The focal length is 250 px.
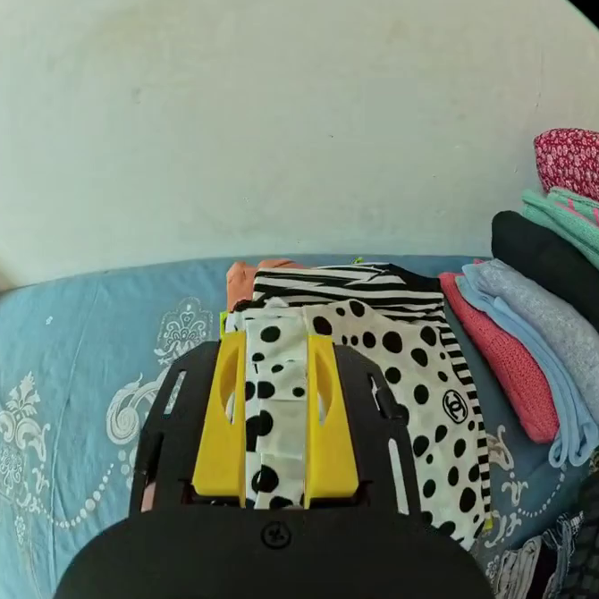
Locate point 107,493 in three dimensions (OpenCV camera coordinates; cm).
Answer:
(-29.7, 29.0, 23.6)

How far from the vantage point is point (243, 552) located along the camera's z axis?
0.032 meters

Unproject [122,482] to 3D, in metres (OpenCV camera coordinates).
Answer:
(-0.271, 0.273, 0.255)

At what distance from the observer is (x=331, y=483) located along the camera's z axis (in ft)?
0.179

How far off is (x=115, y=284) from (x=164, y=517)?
0.616m

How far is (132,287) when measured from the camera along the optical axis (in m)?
0.497

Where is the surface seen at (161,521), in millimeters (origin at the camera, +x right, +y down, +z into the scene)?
(-29, 47, 35)

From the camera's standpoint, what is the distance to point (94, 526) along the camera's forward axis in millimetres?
194

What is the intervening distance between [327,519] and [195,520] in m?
0.029

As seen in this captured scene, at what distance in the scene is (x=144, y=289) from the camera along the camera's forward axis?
1.635ft

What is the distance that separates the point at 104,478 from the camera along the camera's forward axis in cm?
24.9

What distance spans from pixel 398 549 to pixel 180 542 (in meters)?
0.048

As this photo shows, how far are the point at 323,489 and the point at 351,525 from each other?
1.5 cm

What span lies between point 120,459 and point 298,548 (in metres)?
0.422

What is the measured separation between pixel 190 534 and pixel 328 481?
37 millimetres

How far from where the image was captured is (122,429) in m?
0.310

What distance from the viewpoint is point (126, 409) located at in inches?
13.09

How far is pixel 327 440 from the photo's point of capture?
0.066 m
